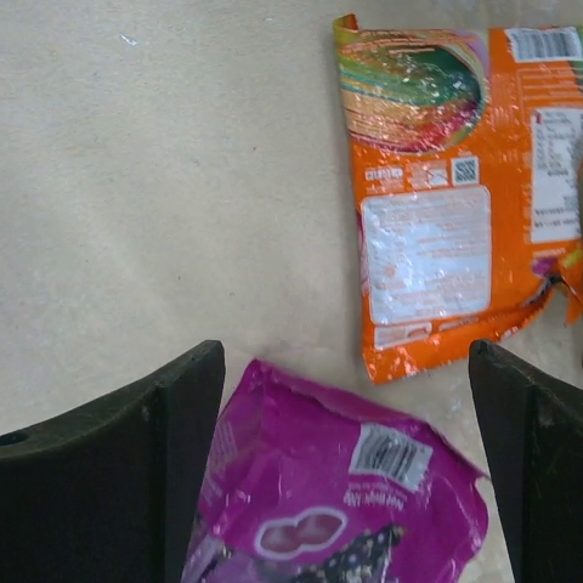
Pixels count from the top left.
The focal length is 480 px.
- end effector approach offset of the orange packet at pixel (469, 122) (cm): 10.8
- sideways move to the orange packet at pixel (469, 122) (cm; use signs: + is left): -5.4
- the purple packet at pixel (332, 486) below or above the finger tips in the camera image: below
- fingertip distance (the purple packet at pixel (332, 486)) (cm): 7.9
